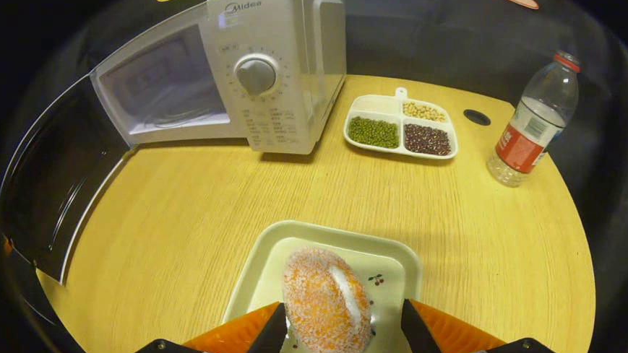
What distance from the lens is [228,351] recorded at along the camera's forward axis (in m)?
0.072

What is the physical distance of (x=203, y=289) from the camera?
0.182 metres

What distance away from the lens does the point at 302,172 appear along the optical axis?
0.279 m

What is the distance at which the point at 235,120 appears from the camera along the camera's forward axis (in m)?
0.290

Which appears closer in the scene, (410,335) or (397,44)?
(410,335)

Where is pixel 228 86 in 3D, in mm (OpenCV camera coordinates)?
(-101, -119, 235)

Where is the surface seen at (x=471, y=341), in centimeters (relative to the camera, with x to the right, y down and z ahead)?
(7.4, 8.7, 6.2)

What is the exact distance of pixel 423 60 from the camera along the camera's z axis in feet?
1.352

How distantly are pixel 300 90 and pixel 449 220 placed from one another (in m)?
0.212

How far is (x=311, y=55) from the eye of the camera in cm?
20.9

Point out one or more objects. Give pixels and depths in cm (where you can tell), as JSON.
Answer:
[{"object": "food", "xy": [327, 304]}, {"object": "microwave", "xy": [277, 76], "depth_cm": 19.6}, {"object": "clear plastic bottle", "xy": [534, 126]}]

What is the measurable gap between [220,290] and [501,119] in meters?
0.560

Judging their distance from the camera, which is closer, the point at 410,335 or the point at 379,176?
the point at 410,335

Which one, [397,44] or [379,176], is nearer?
[379,176]

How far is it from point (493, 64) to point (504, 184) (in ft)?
1.206

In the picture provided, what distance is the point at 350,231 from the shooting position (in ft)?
0.702

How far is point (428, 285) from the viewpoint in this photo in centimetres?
16.3

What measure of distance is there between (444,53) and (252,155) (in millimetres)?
463
